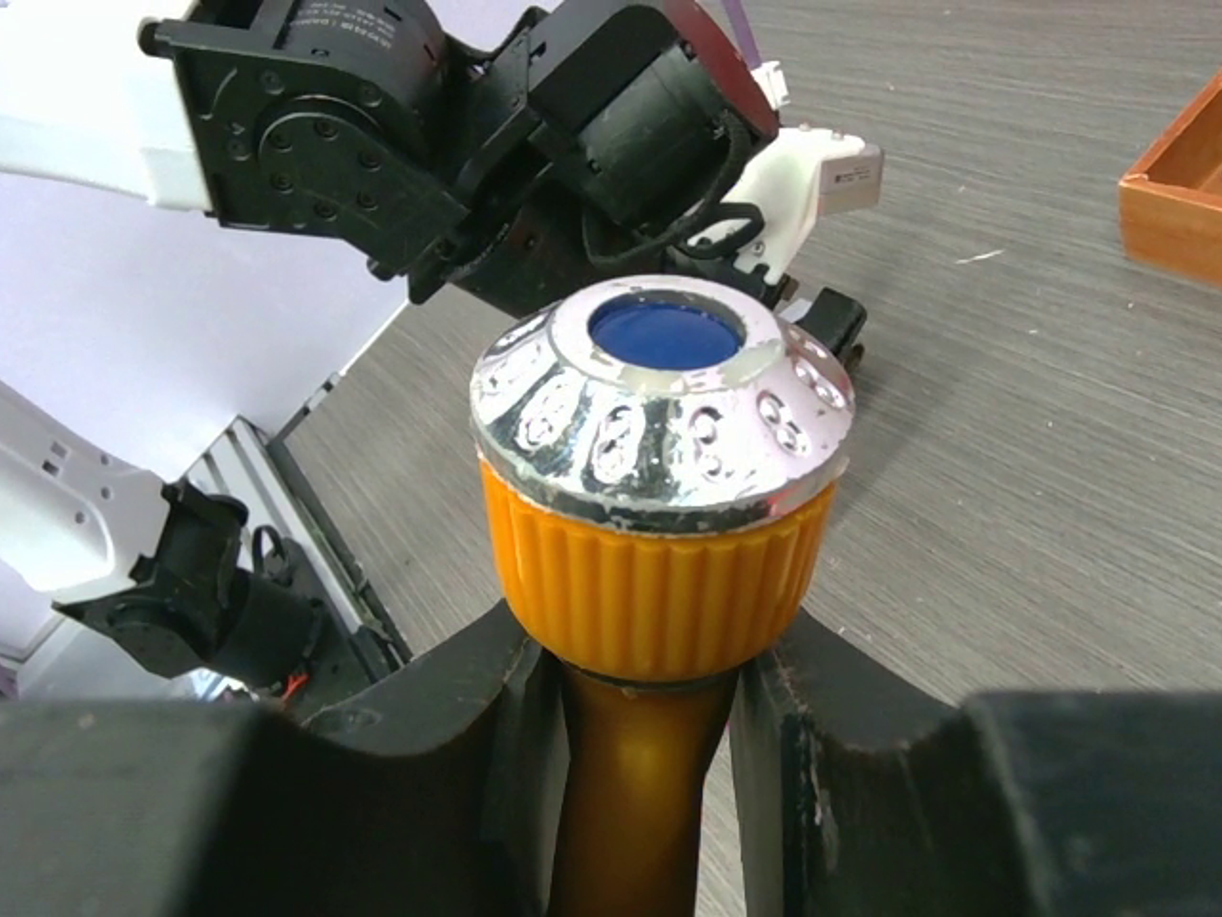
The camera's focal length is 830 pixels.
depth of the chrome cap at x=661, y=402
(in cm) 7.6 centimeters.
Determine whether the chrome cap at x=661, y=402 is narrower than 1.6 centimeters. No.
